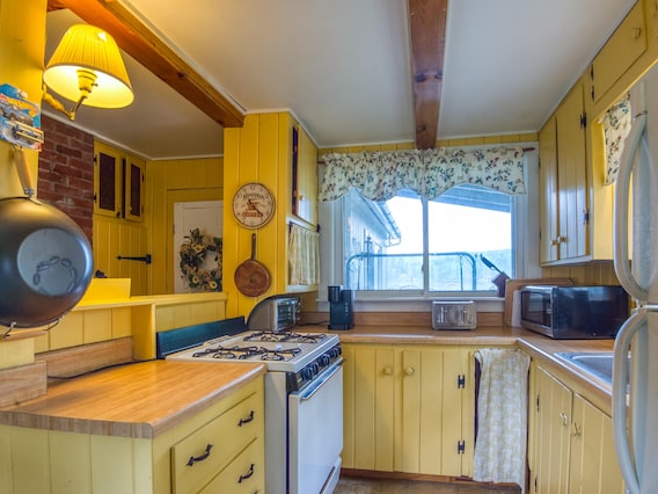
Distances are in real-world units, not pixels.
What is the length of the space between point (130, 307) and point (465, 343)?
1.86 m

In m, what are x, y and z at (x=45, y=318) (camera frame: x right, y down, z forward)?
(-0.77, 0.19, 1.11)

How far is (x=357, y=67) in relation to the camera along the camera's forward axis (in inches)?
83.1

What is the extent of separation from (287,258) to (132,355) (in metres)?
1.11

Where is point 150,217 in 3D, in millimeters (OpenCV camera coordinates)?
(-1622, -268, 3717)

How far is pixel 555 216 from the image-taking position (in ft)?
8.79

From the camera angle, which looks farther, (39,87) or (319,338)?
(319,338)

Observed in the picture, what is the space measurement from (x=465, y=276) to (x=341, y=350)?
122 cm

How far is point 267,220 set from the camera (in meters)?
2.63

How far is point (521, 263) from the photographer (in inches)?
123

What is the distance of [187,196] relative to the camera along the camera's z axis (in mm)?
3671

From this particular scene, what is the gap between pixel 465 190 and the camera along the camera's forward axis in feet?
10.7

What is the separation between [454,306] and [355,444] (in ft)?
3.66

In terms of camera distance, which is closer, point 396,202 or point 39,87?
point 39,87

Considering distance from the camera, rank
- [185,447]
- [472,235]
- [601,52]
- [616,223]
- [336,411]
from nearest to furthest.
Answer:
[616,223] → [185,447] → [601,52] → [336,411] → [472,235]

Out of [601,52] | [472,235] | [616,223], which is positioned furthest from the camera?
[472,235]

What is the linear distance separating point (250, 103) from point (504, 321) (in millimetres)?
2311

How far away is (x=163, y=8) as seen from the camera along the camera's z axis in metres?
1.62

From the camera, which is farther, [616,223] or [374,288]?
[374,288]

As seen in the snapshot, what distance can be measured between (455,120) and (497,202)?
29.8 inches

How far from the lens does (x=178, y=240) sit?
3.65m

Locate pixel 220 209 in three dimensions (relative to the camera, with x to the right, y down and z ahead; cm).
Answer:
(-94, -33, 359)

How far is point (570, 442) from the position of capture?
1.71 metres
